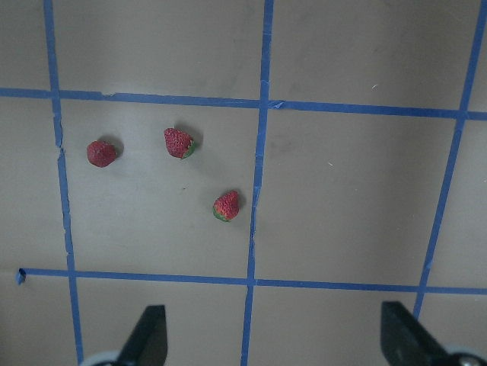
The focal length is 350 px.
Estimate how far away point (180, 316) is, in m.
0.497
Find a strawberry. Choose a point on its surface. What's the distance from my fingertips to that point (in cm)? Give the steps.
Where the fingertips would meet: pixel (271, 311), depth ≈ 16.0 cm
Strawberry: pixel (179, 144), depth ≈ 39.7 cm
Ahead = object depth - fingertip depth = 39.7 - 16.0 = 23.7 cm
Right of the fingertips ≈ -8.5 cm
Down from the fingertips ≈ -10.2 cm
Distance = sqrt(ahead^2 + right^2 + down^2) = sqrt(23.7^2 + (-8.5)^2 + (-10.2)^2) = 27.2 cm
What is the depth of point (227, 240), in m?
0.464
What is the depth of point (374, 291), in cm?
48.6
